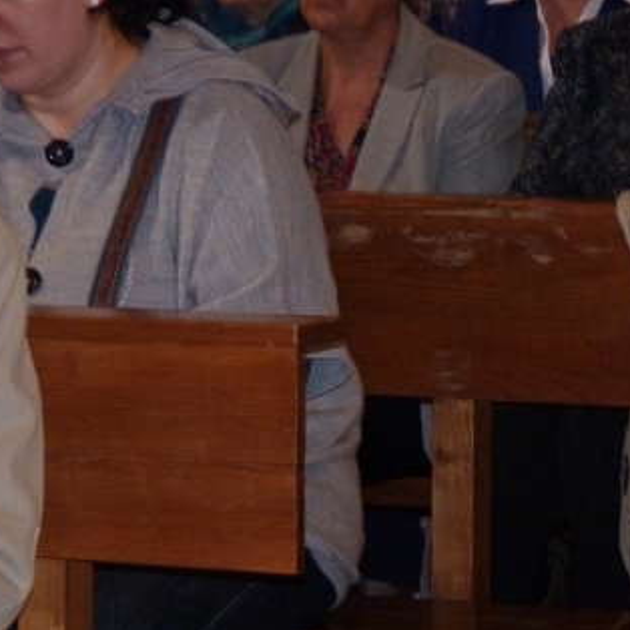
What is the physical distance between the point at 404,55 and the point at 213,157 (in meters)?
2.02

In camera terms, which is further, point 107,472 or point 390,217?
point 390,217

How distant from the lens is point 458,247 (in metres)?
5.55

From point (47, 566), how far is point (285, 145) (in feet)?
2.64

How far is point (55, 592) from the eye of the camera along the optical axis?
171 inches

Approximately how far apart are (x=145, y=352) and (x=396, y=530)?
2368 millimetres

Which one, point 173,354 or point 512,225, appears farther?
point 512,225

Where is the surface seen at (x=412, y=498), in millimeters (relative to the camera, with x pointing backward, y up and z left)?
(-6210, -299, -158)

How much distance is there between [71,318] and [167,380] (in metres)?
0.15

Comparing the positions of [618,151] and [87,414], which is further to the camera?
[618,151]

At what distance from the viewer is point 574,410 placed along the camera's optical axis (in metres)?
5.93

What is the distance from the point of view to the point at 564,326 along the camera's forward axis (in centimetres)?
546

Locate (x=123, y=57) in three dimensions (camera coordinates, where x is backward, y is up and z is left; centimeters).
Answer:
(-512, 35, 26)

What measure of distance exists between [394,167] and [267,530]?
2.37m

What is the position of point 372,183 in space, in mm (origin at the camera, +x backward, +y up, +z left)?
(-6596, 228, -99)

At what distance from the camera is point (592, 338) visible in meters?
5.43

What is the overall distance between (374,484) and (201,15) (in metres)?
2.03

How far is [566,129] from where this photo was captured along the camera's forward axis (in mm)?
6385

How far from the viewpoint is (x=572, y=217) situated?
543 cm

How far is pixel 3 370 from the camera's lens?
3.63m

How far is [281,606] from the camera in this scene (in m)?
4.77
